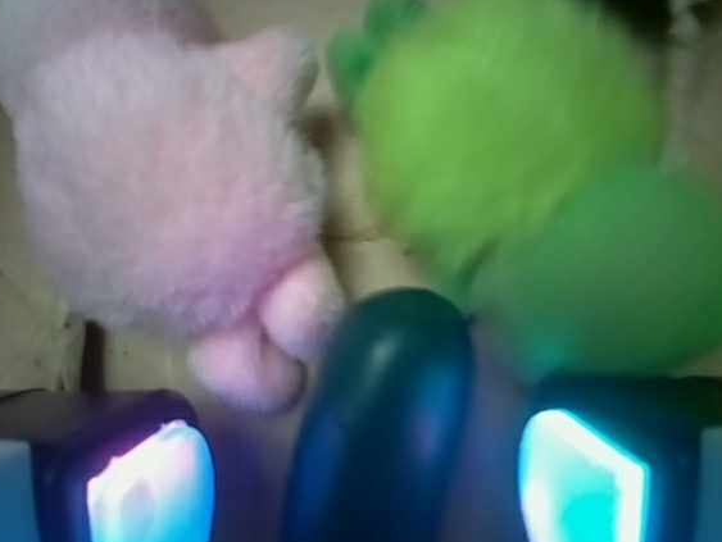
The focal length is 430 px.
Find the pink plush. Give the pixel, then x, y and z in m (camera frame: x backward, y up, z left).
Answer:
(151,188), at (-0.057, 0.011, 0.029)

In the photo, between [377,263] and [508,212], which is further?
[377,263]

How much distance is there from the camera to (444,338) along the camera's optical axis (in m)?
0.066

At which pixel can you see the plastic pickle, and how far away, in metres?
(382, 432), 0.063 metres

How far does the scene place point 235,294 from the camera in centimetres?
6.3

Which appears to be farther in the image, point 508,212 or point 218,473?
point 218,473

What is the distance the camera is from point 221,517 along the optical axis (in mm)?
74

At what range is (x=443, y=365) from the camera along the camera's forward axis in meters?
0.065

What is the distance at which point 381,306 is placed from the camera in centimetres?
6.8

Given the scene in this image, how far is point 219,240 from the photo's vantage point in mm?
59

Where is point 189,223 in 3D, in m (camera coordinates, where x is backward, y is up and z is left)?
(-0.058, 0.007, 0.024)

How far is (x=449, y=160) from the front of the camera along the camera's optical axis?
53mm

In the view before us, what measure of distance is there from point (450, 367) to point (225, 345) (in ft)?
0.119

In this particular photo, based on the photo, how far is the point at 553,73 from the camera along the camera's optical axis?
0.051m

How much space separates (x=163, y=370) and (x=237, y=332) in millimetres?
22

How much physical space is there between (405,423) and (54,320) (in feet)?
0.236

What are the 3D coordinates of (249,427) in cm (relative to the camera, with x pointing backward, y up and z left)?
(-7.6, -2.8, 2.0)

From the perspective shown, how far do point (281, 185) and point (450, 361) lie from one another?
37 millimetres
